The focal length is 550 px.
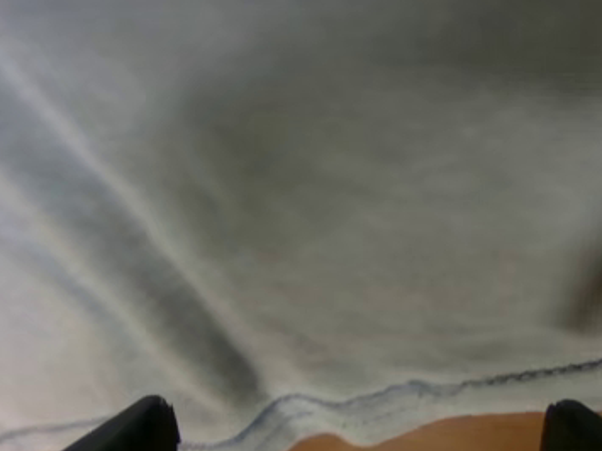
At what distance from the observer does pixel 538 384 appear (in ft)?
0.389

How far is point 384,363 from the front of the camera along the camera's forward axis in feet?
0.420

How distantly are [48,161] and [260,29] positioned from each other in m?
0.056

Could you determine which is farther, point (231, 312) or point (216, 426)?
point (216, 426)

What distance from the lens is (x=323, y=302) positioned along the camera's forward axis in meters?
0.119

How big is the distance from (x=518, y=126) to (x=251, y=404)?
4.36 inches

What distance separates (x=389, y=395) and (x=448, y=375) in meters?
0.019

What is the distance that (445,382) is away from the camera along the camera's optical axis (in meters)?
0.127

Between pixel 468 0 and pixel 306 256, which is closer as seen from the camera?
pixel 468 0

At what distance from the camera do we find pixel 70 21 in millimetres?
90

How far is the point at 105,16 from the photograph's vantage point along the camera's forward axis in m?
0.088

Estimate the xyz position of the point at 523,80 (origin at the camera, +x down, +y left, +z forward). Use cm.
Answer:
(-2.1, -3.2, 7.5)

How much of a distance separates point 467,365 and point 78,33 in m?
0.100

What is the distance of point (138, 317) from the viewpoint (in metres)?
0.142

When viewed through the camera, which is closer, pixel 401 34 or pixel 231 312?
pixel 401 34

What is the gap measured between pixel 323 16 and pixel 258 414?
0.118 m

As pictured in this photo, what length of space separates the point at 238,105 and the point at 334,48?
0.020 meters

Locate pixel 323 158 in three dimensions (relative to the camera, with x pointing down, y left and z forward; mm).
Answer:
(-11, -4, 94)

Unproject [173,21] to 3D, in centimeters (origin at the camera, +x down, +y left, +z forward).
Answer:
(-3.1, 1.9, 8.5)

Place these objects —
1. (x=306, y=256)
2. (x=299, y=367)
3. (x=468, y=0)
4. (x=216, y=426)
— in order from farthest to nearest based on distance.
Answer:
1. (x=216, y=426)
2. (x=299, y=367)
3. (x=306, y=256)
4. (x=468, y=0)

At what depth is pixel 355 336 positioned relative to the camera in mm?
124

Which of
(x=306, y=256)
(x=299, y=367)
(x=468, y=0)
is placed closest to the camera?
(x=468, y=0)

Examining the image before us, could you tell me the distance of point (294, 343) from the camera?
13.2cm
